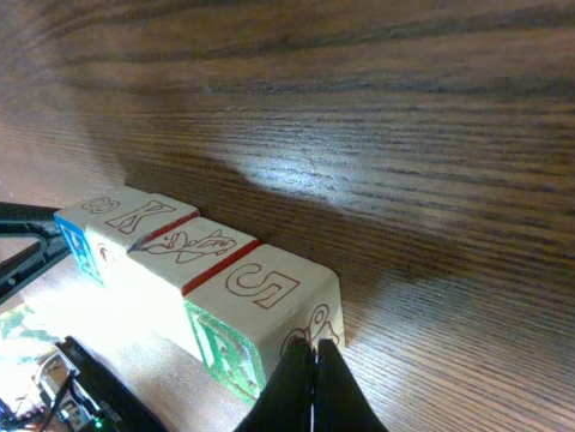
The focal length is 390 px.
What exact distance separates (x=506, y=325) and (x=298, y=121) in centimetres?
6.2

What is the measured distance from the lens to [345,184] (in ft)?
0.291

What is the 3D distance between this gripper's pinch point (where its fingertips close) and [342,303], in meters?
0.020

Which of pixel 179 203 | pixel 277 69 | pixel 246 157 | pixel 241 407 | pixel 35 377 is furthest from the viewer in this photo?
pixel 35 377

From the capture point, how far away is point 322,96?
0.082m

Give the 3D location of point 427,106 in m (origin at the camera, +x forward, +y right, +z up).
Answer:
(0.067, 0.025, 0.019)

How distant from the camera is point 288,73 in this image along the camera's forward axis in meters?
0.086

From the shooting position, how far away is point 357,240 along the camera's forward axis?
94 mm

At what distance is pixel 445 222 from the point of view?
75mm

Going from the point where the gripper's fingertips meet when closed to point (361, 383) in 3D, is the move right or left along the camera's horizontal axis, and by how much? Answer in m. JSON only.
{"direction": "right", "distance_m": 0.018}

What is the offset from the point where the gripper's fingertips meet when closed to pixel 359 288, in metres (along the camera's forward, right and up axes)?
(0.006, 0.014, 0.016)

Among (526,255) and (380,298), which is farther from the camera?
(380,298)

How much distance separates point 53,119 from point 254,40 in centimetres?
16.5

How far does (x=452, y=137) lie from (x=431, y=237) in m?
0.022

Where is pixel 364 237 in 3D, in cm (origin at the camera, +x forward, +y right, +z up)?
(9.2, 1.8, -0.5)

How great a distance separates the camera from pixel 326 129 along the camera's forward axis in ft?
0.280

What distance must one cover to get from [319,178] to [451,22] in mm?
44

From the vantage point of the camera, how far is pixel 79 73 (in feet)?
0.530

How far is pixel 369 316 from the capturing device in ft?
0.337

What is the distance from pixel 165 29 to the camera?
0.110 meters

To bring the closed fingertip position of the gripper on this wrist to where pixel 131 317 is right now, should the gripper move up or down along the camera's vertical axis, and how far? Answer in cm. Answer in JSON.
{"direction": "down", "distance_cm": 3.7}

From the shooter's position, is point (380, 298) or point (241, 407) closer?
point (380, 298)

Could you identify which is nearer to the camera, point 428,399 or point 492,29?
point 492,29

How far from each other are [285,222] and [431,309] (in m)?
0.045

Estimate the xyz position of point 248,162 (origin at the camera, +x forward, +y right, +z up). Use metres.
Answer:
(0.110, -0.011, 0.015)

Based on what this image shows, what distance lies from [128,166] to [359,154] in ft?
0.393

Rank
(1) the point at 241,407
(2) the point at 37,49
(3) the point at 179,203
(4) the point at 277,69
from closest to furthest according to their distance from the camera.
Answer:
(4) the point at 277,69 → (3) the point at 179,203 → (2) the point at 37,49 → (1) the point at 241,407
